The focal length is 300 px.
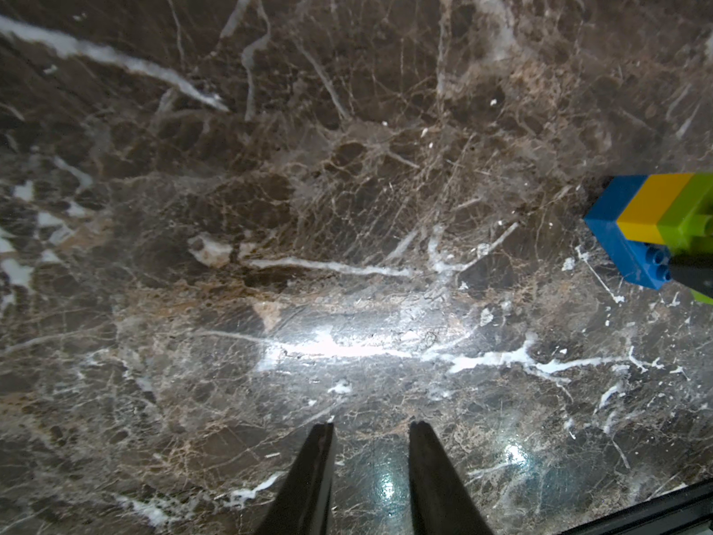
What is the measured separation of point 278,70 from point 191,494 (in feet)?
0.640

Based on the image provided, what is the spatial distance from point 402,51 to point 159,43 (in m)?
0.096

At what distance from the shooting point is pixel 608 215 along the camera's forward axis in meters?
0.164

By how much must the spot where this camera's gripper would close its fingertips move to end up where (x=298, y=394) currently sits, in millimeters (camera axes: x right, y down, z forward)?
(-35, 12, 64)

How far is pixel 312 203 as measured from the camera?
0.139 metres

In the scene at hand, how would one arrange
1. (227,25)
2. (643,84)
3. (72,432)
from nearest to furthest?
(227,25), (72,432), (643,84)

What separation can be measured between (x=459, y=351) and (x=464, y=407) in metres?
0.038

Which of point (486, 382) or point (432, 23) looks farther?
point (486, 382)

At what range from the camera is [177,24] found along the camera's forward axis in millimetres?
114

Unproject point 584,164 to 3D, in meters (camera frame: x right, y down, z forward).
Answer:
(0.133, -0.056, 0.168)

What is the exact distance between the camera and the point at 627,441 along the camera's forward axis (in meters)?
0.238

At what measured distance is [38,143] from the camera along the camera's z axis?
11.3 cm

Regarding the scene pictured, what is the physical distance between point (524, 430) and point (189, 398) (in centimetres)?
21.3

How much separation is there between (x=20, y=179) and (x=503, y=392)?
0.841 ft

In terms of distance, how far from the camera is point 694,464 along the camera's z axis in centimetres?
27.3

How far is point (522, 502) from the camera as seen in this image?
0.223 meters

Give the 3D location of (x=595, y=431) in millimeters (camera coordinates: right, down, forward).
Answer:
(188, 121, 225)

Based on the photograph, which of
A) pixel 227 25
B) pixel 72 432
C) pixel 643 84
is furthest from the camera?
pixel 643 84

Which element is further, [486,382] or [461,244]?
[486,382]

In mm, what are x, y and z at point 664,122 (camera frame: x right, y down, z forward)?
(190, -84, 175)

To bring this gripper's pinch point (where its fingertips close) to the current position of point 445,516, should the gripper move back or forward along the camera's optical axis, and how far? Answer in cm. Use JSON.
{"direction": "back", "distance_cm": 3.6}

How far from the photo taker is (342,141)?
0.136 metres

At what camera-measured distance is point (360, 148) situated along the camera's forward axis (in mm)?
138

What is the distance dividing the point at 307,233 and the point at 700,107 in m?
0.257

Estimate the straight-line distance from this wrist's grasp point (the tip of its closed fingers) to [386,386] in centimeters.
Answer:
7.8

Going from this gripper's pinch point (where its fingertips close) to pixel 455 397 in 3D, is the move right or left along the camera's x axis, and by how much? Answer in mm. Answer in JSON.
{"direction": "right", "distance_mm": 57}

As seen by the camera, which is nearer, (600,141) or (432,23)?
(432,23)
